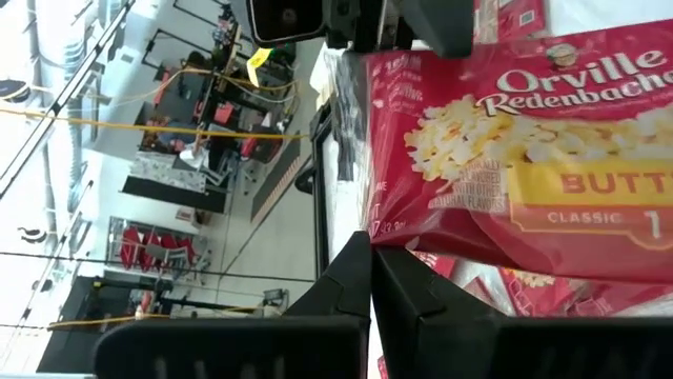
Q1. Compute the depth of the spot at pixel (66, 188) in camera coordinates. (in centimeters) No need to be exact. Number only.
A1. 409

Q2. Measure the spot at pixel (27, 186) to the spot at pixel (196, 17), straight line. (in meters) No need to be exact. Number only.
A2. 2.96

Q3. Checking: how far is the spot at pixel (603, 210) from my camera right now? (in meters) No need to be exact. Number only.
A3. 0.10

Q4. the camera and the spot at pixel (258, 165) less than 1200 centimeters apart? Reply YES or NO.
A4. YES.

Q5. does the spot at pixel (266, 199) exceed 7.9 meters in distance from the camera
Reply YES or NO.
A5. NO.

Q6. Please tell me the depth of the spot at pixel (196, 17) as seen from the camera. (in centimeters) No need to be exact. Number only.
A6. 473

